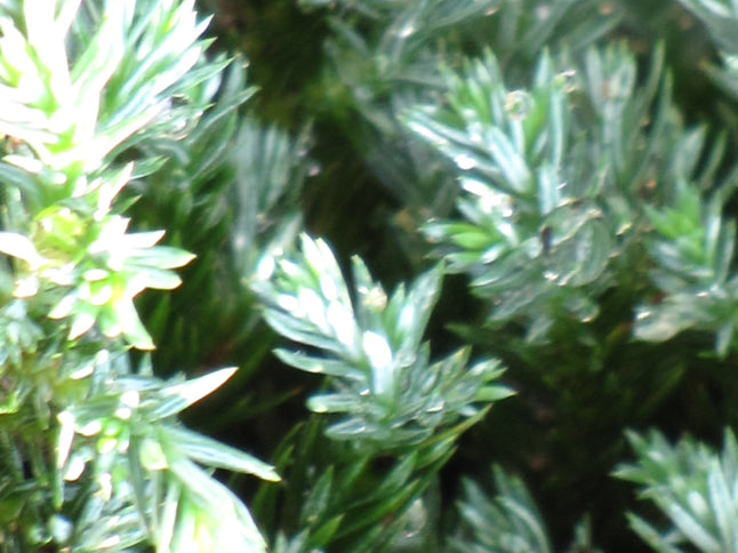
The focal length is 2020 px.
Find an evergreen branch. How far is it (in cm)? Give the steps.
Pixel: (372, 352)
Edges: (265, 261), (462, 430)
Span in pixels = √((462 - 265)² + (430 - 261)²) = 260 px
Real span ≈ 2.0 cm
Distance = focal length × real span / span in pixels = 2020 × 2.0 / 260 = 15.5 cm
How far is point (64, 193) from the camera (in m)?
0.14
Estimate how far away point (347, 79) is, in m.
0.18
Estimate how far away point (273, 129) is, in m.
0.18
